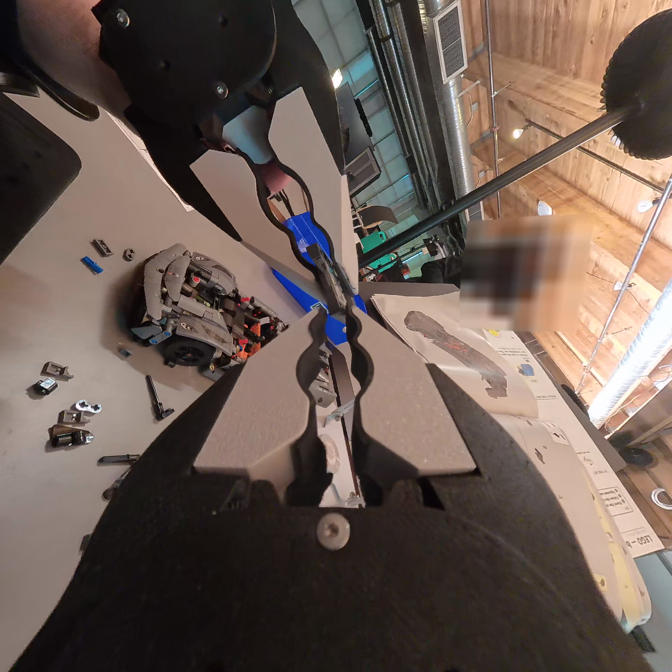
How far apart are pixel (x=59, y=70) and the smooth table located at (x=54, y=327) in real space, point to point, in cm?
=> roughly 16cm
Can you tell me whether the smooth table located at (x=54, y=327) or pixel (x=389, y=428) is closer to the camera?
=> pixel (x=389, y=428)
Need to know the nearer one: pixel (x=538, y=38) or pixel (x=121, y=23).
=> pixel (x=121, y=23)
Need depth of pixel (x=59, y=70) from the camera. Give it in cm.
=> roughly 17cm
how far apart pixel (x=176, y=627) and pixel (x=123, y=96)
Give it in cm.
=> roughly 24cm
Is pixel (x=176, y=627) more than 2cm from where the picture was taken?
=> yes
